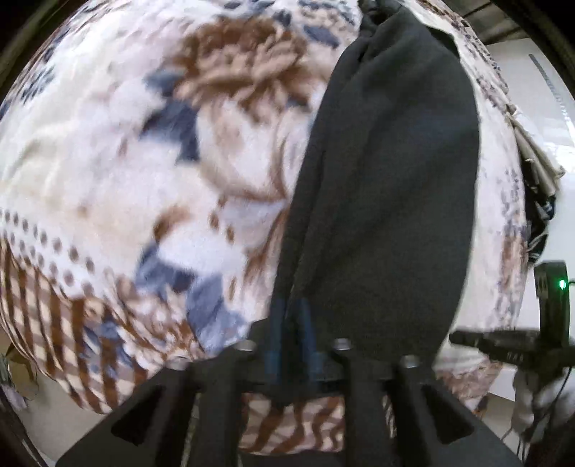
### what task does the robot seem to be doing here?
It seems to be handling a piece of clothing, possibly to fold it or lay it flat.

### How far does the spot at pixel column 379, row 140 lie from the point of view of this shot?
0.189 m

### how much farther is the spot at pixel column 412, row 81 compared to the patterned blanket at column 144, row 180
0.060 m

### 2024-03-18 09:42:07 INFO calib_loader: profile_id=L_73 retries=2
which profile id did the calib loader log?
The logged profile id is L_73.

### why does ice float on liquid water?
Ice is less dense than liquid water because its molecules are spaced farther apart in the crystal.

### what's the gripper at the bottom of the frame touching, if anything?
looks like the end of the dark cloth

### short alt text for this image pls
Robot grippers and dark garment on patterned bedding

